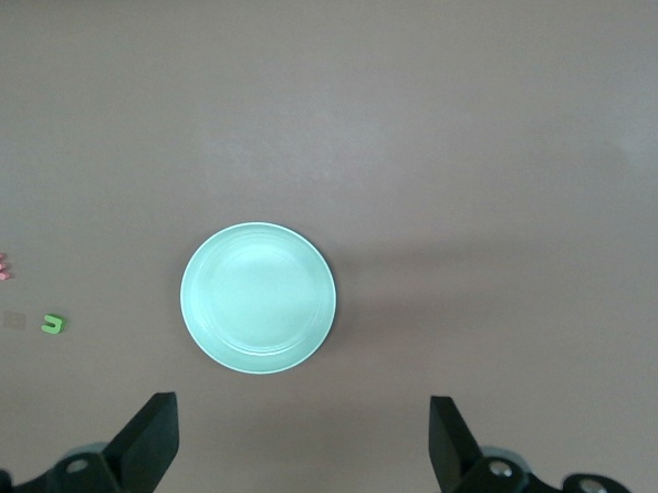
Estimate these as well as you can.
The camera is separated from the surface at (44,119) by 55 cm.
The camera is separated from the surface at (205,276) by 56 cm.
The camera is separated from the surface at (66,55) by 54 cm.
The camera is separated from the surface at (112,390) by 59 cm.
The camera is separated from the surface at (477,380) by 57 cm.
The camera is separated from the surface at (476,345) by 56 cm.
